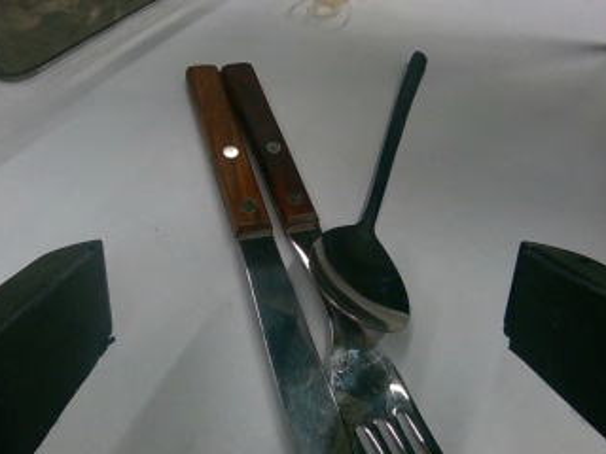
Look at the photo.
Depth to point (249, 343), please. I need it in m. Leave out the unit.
0.126
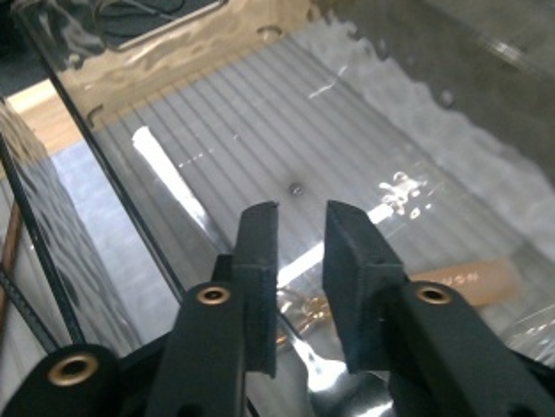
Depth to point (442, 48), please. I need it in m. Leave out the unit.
0.194
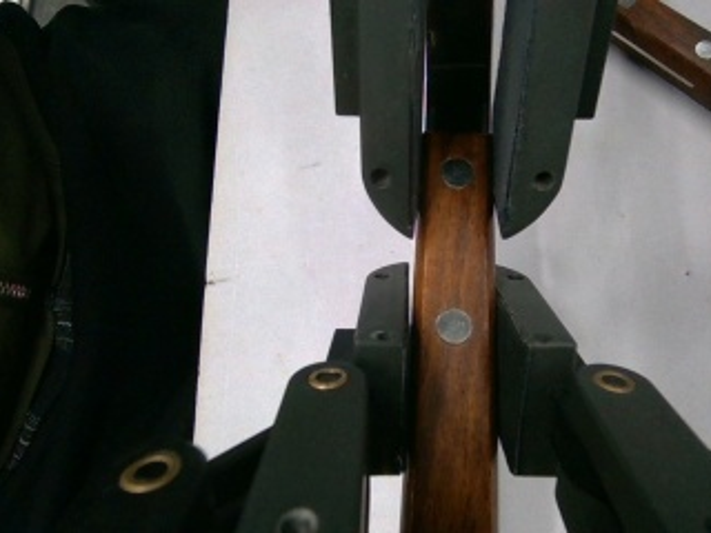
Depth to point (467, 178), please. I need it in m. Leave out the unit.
0.081
